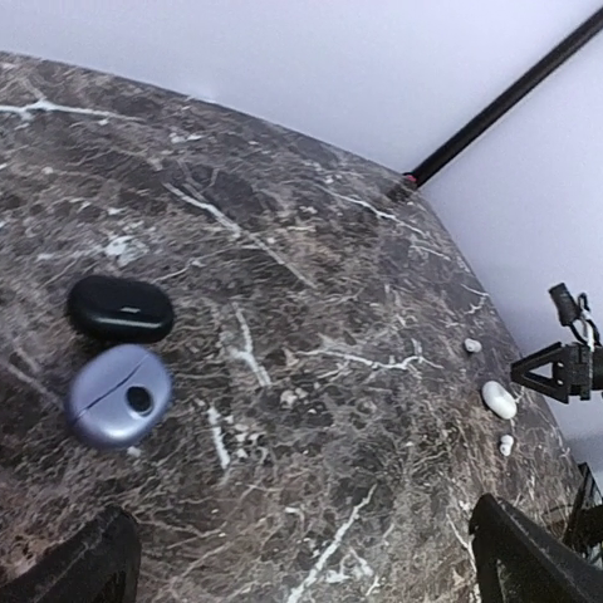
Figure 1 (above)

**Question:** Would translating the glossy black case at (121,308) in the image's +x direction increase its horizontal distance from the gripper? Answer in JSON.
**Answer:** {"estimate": false}

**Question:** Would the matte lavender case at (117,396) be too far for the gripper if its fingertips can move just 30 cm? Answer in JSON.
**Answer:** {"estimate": false}

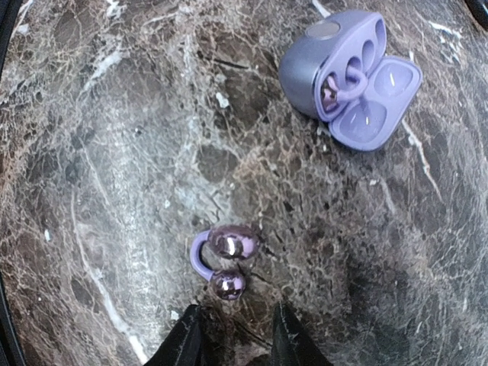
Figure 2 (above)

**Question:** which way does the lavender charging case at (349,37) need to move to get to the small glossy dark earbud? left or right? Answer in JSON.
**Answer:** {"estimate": "left"}

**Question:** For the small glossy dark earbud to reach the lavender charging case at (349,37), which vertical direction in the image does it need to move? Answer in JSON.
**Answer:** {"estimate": "up"}

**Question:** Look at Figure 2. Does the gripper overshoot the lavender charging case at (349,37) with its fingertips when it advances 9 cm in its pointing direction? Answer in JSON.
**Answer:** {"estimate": true}

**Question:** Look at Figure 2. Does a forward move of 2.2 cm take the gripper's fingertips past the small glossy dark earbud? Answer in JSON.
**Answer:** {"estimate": true}

